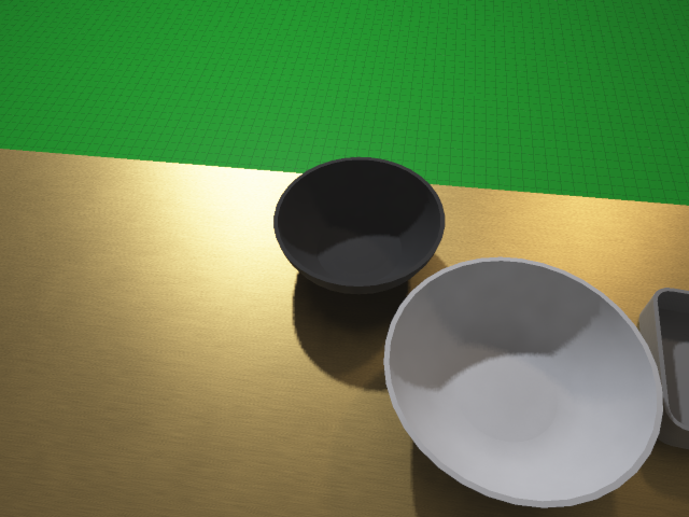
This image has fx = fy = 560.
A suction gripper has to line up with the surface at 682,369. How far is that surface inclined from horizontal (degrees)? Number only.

0

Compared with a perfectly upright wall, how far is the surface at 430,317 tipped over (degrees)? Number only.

40

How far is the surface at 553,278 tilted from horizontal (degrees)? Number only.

67

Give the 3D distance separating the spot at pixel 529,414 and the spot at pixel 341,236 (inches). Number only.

6.9

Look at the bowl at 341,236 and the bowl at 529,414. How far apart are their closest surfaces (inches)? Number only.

0.4

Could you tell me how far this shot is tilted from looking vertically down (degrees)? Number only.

37

